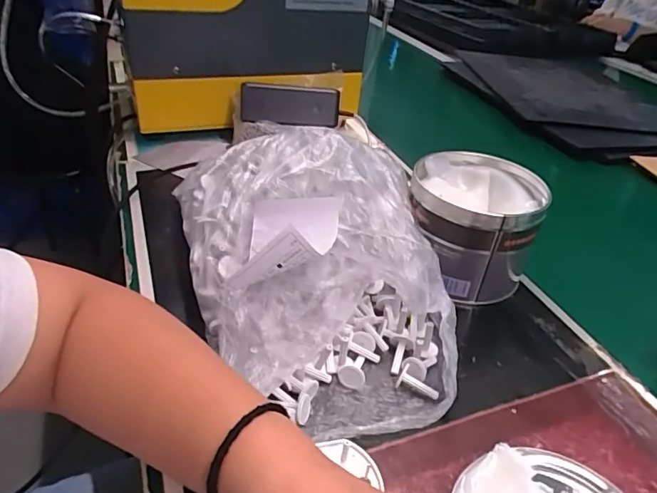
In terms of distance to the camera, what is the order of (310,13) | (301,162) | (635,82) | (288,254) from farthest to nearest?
(635,82) > (310,13) > (301,162) > (288,254)

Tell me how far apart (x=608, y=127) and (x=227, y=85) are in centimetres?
66.0

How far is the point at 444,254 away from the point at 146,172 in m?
0.397

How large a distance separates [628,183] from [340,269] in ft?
1.888

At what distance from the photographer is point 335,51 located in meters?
0.713

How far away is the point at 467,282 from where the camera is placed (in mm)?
460

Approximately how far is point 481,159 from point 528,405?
257 millimetres

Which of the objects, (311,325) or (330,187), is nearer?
(311,325)

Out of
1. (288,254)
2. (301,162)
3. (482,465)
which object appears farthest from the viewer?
(301,162)

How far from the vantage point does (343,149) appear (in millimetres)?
455

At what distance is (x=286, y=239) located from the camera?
0.364 m

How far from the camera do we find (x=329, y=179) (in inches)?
16.74

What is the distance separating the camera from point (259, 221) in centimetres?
42.4

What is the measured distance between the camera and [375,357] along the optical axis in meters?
0.403

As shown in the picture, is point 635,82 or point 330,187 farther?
point 635,82

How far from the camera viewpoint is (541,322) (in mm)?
465

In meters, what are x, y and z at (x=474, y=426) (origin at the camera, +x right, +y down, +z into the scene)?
(0.106, 0.131, 0.359)

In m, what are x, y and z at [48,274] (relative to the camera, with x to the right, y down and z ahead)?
(-0.168, 0.017, 0.297)

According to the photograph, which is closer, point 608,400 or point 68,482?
point 608,400

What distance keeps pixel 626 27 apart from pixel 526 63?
742mm

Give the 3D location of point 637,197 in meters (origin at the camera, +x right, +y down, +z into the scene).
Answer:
(0.454, -0.072, 0.727)

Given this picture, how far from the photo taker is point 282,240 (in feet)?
1.195

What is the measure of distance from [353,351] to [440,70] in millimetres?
963
